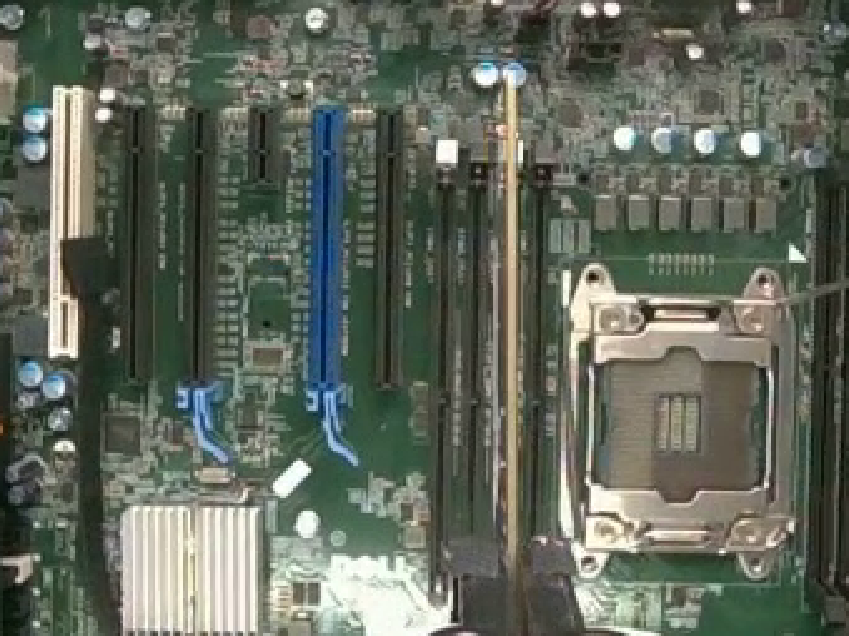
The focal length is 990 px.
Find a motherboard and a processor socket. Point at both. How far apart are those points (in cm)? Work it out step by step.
Motherboard: pixel (294, 161), depth ≈ 32.3 cm
Processor socket: pixel (679, 444), depth ≈ 32.2 cm
Difference in the image plane ≈ 15.6 cm
Depth difference = 32.3 - 32.2 = 0.1 cm
Straight-line distance = √(difference in the image plane² + depth difference²) = √(15.6² + 0.1²) = 15.6 cm
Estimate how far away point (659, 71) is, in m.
0.32
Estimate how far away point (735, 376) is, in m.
0.32
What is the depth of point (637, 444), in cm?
32.2
